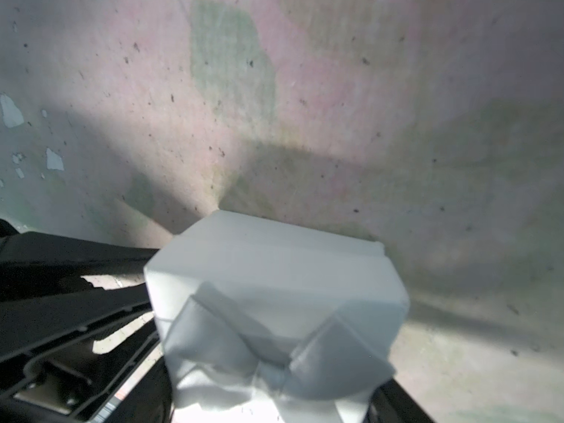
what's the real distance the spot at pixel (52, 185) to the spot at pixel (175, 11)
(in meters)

Around 0.130 m, point to point.

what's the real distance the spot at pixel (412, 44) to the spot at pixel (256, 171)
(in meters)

Around 0.062 m, point to point.

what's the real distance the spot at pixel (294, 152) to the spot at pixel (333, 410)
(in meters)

Around 0.080 m, point to point.

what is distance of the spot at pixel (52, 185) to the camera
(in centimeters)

The spot at pixel (52, 185) sits about 14.5 cm away.

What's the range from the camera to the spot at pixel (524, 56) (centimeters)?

Approximately 7.2 cm.

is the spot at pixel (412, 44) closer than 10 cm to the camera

Yes.

